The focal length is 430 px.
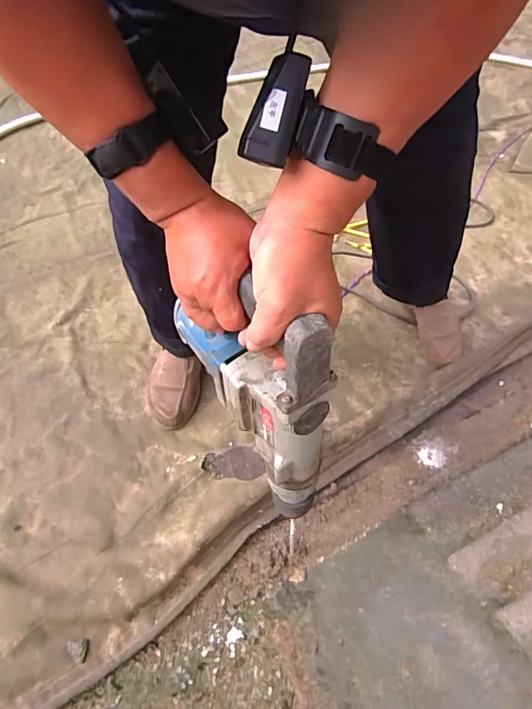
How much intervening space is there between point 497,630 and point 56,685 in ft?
2.061

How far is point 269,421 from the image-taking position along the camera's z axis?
42.6 cm

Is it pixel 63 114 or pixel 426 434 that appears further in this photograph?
pixel 426 434

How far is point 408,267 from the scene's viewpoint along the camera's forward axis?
0.859m

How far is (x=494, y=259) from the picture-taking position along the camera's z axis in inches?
45.55

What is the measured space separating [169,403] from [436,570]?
53.2 cm

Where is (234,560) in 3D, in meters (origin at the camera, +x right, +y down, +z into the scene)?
(-0.051, 0.338, 0.712)

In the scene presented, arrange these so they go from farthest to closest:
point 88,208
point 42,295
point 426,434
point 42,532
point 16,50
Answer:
point 88,208
point 42,295
point 426,434
point 42,532
point 16,50

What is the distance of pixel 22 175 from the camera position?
1.210 meters

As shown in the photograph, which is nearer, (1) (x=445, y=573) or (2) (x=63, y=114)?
(2) (x=63, y=114)

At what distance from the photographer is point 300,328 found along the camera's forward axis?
0.332 meters

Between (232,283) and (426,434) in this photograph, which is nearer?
(232,283)

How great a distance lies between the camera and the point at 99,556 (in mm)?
698

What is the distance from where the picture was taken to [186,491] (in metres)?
0.774

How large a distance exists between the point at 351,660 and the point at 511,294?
90.2cm

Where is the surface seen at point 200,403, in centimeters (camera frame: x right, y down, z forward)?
(-13.1, 9.9, 86.9)

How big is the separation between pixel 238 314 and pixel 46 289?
2.745 ft

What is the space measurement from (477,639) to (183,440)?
55.1 cm

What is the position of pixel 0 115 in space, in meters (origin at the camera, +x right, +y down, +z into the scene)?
(-0.840, -0.755, 1.372)

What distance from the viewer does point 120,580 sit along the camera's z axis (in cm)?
67.7

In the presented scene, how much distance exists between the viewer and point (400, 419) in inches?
33.32

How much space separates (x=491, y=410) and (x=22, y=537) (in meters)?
0.910

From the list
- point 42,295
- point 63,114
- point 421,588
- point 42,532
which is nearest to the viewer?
point 63,114
